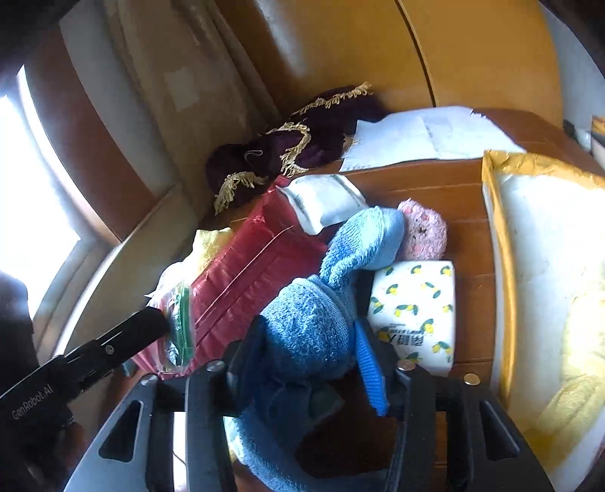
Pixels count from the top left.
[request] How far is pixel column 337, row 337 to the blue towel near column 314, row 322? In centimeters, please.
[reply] 1.4 cm
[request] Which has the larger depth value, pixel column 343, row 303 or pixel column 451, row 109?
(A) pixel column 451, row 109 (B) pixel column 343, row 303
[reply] A
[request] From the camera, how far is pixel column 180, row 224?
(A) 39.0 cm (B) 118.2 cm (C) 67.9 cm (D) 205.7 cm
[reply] A
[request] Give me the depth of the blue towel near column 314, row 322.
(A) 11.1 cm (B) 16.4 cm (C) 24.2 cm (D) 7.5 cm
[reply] A
